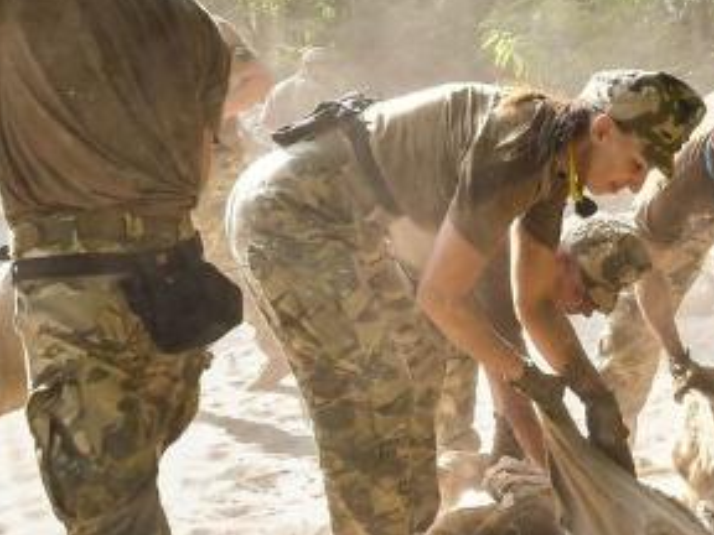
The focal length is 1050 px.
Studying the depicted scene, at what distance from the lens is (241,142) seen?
619 cm

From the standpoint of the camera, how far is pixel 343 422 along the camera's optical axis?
10.2 feet

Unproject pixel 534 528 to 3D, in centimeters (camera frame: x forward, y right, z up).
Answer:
(304, 52, -76)

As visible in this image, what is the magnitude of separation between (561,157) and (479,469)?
1.64 m

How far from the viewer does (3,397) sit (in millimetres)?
3397

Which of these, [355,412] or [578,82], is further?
[578,82]

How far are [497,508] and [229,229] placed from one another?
1195mm

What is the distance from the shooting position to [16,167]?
2.61 m

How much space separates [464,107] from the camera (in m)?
3.17

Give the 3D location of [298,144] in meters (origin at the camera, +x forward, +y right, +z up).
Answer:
(3.34, -0.17, 0.39)

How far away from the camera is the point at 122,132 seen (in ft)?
8.47

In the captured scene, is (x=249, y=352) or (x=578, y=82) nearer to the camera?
(x=249, y=352)

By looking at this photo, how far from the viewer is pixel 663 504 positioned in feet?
9.05

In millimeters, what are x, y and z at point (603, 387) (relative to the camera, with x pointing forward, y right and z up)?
(3063, 739, -359)

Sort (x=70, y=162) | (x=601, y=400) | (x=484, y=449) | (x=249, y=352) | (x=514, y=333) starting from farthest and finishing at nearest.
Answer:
1. (x=249, y=352)
2. (x=484, y=449)
3. (x=514, y=333)
4. (x=601, y=400)
5. (x=70, y=162)

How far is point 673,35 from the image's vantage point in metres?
11.3

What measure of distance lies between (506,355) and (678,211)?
165 centimetres

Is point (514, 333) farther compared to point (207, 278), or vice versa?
point (514, 333)

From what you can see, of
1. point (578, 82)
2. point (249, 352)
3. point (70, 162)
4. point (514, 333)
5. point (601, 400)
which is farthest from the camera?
point (578, 82)

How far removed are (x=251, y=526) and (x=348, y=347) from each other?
4.37 feet

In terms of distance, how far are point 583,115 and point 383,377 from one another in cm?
97

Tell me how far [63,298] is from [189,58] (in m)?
0.67

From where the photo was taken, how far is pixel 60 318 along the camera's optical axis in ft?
8.36
